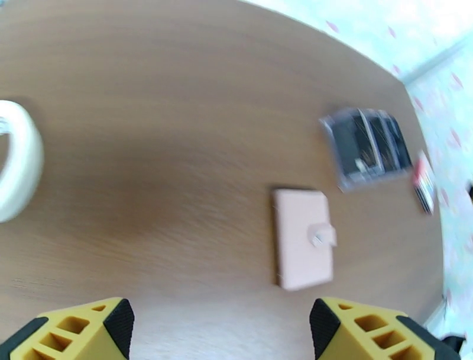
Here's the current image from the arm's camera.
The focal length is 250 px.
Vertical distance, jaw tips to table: 13.8 centimetres
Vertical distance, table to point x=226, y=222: 0.0 centimetres
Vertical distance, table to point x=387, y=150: 6.2 centimetres
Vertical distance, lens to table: 23.1 centimetres
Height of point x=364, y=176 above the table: 3.3 centimetres
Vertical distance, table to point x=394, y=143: 6.4 centimetres
